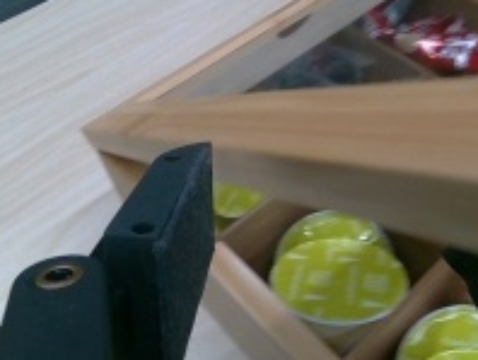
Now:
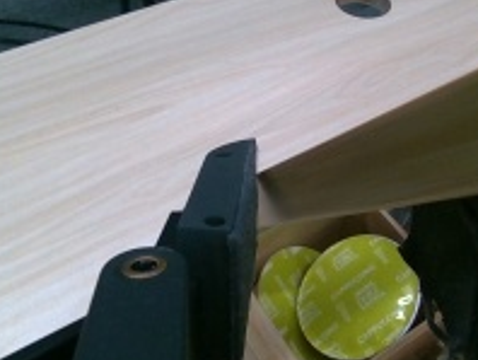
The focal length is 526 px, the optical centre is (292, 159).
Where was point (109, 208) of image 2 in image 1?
[49, 162]
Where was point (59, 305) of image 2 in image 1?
[14, 246]
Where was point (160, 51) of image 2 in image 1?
[80, 27]
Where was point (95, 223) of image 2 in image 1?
[38, 176]
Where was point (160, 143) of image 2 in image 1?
[89, 102]
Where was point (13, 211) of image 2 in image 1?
out of view
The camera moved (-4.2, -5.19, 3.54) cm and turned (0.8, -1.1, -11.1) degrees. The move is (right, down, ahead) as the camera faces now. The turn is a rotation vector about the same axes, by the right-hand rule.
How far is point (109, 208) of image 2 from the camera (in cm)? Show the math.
Match in image 1: (49, 162)
Lens distortion: small
With the camera's turn undone = (49, 162) rotated by (-0.8, 1.1, 11.1) degrees = (64, 124)
Parallax in y = 124 - 208 = -84 px
Pixels from centre = 124 - 159 = -35 px
Depth = (focal length · move down - pixels from centre · move ahead) / parallax = (526 · (-5.19) - (-35) · 3.54) / (-84) = (-2729.94 - (-123.9)) / (-84) = -2606.04 / (-84) = 31.0 cm
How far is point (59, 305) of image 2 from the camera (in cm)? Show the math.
Match in image 1: (14, 246)
Lens distortion: small
With the camera's turn undone = (14, 246) rotated by (-0.8, 1.1, 11.1) degrees = (14, 199)
Parallax in y = 199 - 305 = -106 px
Pixels from centre = 199 - 159 = 40 px
Depth = (focal length · move down - pixels from centre · move ahead) / parallax = (526 · (-5.19) - 40 · 3.54) / (-106) = (-2729.94 - 141.6) / (-106) = -2871.54 / (-106) = 27.1 cm
